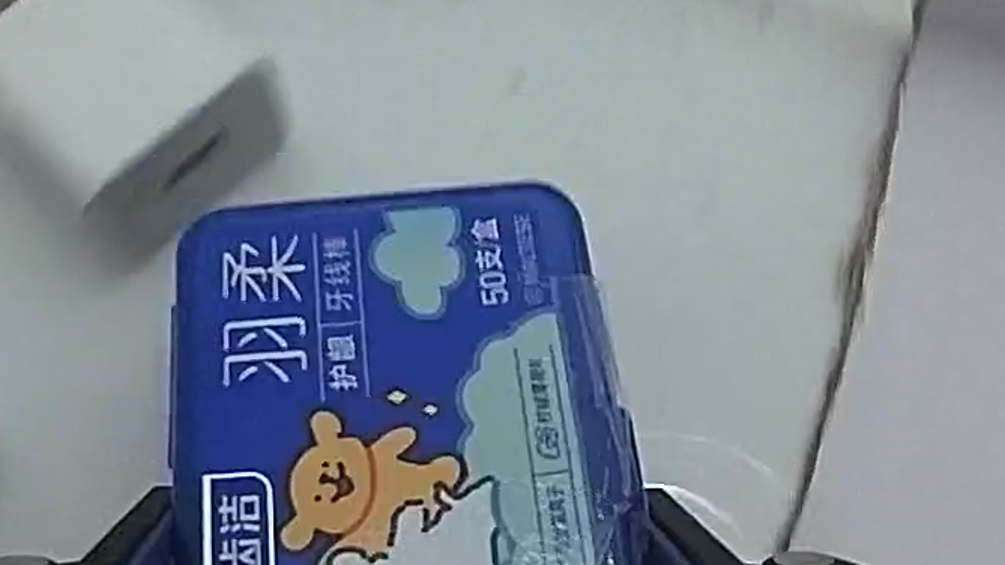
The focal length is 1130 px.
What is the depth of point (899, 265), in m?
0.172
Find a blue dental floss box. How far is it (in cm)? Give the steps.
Pixel: (406, 478)
Endpoints: (177, 521), (640, 494)
Apparent size = √((640 - 177)² + (521 - 494)²) = 464 px
Actual size ≈ 5.2 cm
Depth = focal length · actual size / apparent size = 1130 · 5.2 / 464 = 12.7 cm
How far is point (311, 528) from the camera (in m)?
0.121
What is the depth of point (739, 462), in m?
0.162
